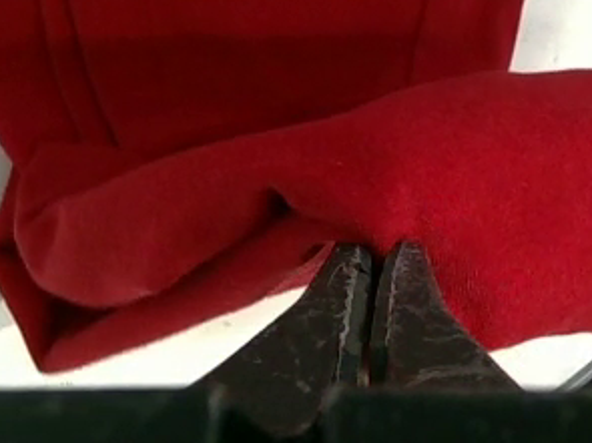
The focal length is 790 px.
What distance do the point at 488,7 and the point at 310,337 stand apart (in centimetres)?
28.4

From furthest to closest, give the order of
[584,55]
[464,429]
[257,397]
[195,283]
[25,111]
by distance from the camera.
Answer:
[584,55] > [25,111] > [195,283] > [257,397] > [464,429]

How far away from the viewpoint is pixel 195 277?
0.18 meters

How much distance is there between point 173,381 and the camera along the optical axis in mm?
310

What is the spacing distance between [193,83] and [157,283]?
0.319 feet

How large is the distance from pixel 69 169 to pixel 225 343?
12.5 cm

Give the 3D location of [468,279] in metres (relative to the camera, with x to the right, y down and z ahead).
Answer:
(0.036, 0.012, 0.162)

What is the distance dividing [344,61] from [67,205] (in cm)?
13.3

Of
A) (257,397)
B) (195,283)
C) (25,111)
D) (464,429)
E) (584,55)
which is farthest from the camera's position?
(584,55)

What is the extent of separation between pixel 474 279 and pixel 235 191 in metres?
0.05

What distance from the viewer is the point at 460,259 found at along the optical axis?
16.0 centimetres

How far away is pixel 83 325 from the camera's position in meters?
0.23

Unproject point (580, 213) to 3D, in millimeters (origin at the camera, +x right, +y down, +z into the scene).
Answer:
(69, -2, 185)

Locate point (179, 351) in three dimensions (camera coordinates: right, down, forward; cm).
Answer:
(-4.2, 4.8, 30.7)

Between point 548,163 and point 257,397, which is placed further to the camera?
point 548,163

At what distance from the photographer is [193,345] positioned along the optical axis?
1.020 ft

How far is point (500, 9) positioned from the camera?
35.0 cm

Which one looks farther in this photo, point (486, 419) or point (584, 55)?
point (584, 55)

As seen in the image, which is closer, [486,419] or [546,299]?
[486,419]

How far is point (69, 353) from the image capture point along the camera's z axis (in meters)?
0.23

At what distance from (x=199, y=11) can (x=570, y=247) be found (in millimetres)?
135

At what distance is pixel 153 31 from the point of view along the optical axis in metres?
0.24

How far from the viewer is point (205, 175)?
16.5cm
